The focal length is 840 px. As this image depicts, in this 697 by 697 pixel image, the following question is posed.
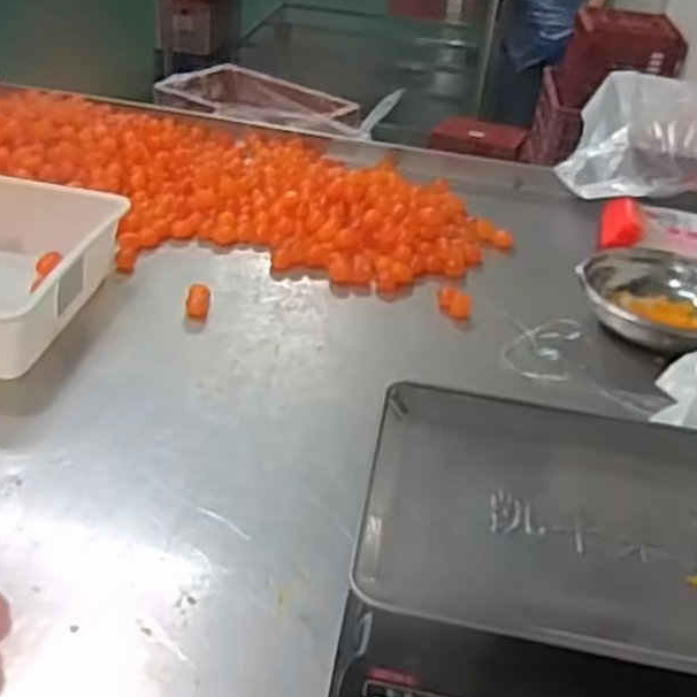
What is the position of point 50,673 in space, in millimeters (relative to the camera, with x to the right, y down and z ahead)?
(-213, 231, 592)

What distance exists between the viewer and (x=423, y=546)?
558mm

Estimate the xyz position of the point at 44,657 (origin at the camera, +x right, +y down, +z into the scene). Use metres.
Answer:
(-0.221, 0.223, 0.601)

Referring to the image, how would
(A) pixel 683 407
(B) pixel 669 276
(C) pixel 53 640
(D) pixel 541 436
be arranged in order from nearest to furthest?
1. (C) pixel 53 640
2. (D) pixel 541 436
3. (A) pixel 683 407
4. (B) pixel 669 276

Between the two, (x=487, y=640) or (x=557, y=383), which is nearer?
(x=487, y=640)

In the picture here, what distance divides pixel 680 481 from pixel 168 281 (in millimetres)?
669

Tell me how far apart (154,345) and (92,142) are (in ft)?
1.616

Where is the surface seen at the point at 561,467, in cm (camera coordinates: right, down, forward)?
(16.0, 9.0, 64.8)

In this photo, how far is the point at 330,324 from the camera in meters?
1.034

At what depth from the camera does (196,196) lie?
1.246m

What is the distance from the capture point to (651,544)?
23.26 inches

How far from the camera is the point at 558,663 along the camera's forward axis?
514 mm

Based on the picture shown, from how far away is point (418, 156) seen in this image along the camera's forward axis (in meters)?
1.480

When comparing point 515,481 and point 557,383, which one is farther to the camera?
point 557,383

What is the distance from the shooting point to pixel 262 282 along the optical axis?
1.100 m

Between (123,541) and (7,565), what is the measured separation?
0.308 ft

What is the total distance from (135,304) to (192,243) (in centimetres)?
17.4

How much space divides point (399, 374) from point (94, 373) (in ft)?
1.105

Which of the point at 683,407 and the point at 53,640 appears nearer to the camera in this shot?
the point at 53,640

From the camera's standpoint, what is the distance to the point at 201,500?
2.486 feet

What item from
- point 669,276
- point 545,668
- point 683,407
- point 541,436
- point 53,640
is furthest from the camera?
point 669,276

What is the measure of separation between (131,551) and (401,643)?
0.900ft

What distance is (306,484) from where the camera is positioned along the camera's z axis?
2.550ft
